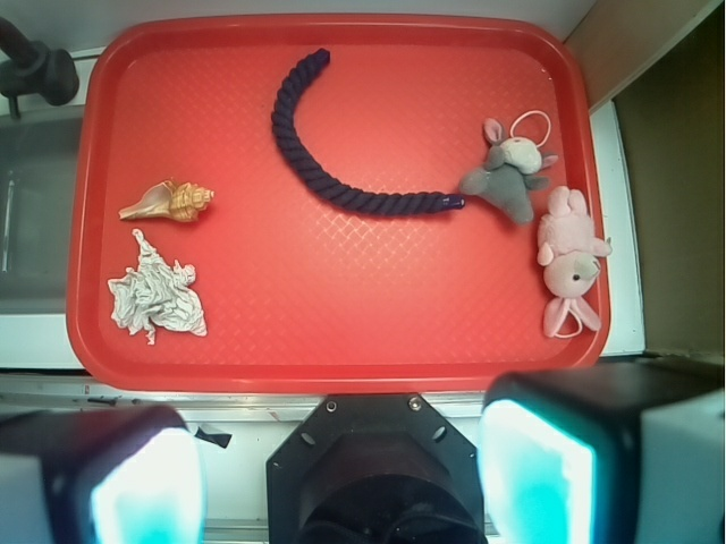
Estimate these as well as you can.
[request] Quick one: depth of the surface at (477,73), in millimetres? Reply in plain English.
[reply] The depth of the surface at (477,73) is 324 mm.
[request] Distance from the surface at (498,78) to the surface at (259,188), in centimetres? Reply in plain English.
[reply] As the crow flies, the surface at (259,188) to the surface at (498,78) is 23.3 cm.
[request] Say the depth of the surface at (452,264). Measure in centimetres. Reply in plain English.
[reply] Measured from the camera, the surface at (452,264) is 30.5 cm away.
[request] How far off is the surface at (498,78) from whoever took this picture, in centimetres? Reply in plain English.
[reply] The depth of the surface at (498,78) is 32.4 cm.
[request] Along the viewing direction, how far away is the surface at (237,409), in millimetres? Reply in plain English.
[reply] In this image, the depth of the surface at (237,409) is roughly 295 mm.
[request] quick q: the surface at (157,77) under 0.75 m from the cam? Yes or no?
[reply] Yes
